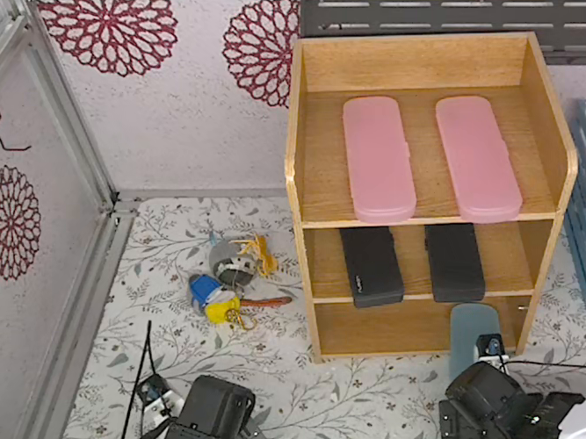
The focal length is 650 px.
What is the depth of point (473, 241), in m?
0.923
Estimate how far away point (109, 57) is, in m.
1.060
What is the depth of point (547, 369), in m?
1.007
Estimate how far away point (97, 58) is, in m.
1.064
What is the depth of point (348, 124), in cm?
85.4
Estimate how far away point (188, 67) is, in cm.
107.6
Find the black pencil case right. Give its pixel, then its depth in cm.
(458, 242), 92.5 cm
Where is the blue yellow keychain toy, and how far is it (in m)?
(221, 305), 1.034 m
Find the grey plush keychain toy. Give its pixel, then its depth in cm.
(232, 269), 105.2 cm
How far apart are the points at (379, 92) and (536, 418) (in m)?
0.489
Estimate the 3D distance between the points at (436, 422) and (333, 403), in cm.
15.5
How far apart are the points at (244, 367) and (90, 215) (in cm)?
50.6
